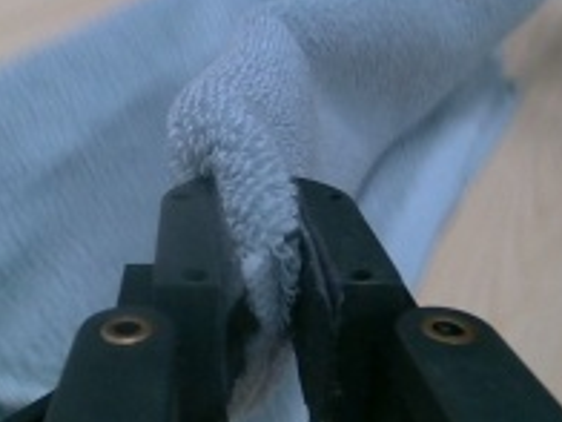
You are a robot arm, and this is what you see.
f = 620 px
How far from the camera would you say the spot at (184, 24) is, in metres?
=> 0.297 metres or so.
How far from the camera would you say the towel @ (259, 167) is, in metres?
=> 0.107 metres or so.
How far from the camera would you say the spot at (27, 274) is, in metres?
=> 0.185 metres or so.
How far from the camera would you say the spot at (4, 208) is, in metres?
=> 0.192 metres or so.
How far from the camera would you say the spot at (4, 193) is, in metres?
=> 0.195 metres or so.
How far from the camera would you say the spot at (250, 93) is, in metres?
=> 0.132 metres or so.
